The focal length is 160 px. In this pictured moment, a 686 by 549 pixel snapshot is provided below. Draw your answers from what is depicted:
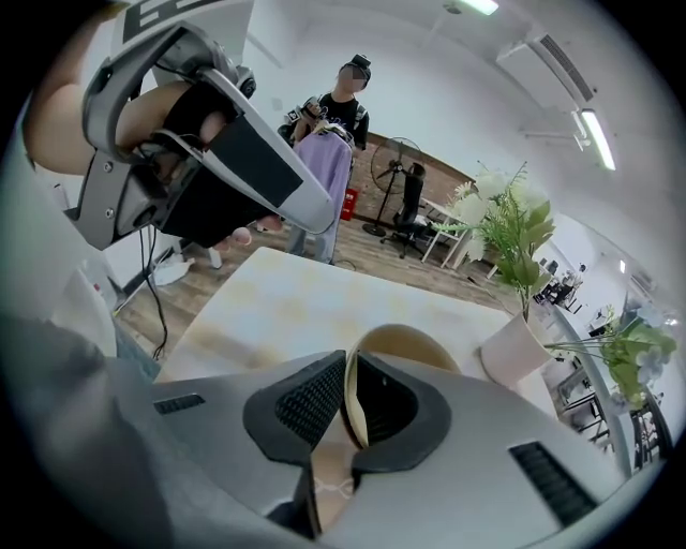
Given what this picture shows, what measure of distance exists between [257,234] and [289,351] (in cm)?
185.7

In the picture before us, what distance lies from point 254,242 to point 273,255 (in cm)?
154.6

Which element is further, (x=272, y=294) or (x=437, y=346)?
(x=272, y=294)

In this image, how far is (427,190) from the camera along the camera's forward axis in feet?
7.554

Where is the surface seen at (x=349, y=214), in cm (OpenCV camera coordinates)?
(-1.2, -98.7, 263.3)

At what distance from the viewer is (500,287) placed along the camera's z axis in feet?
7.754

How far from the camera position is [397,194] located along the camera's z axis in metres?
2.371

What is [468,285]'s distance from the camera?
6.633 feet

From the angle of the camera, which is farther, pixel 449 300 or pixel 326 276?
pixel 449 300

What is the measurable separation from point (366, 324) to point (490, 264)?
13.151 ft

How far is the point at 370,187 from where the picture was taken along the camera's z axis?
2397 millimetres

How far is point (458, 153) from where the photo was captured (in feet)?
6.075

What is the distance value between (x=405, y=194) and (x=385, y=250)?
75.8 cm

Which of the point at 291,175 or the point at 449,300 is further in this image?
the point at 449,300

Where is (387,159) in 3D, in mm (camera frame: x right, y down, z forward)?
(541, -1687, 2071)

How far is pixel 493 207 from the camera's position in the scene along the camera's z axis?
14.0 centimetres

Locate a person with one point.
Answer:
(341, 108)

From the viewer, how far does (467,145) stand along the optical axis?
1.738m
